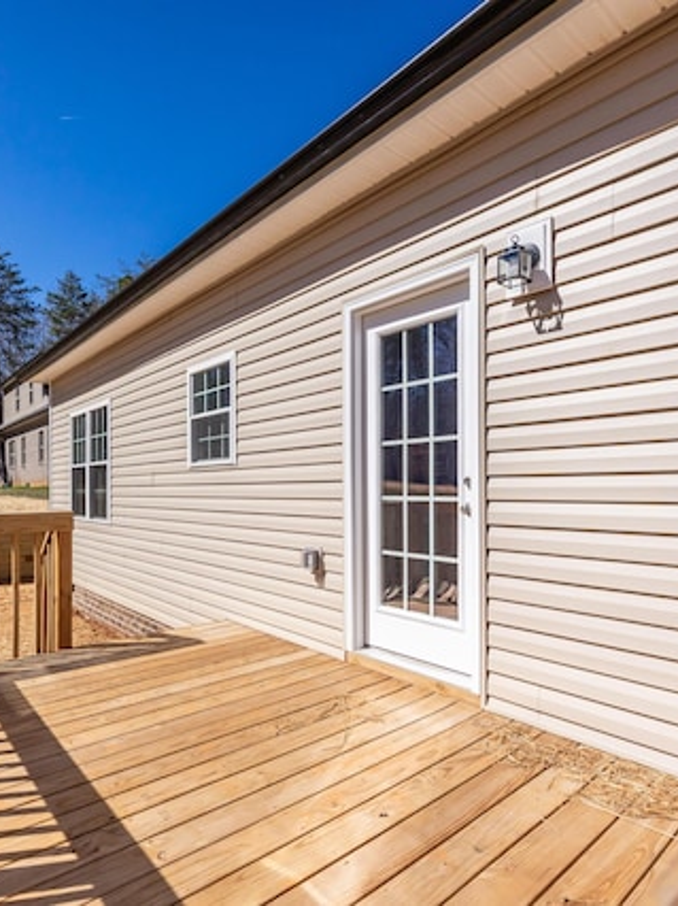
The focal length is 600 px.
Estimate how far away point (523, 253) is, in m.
2.688
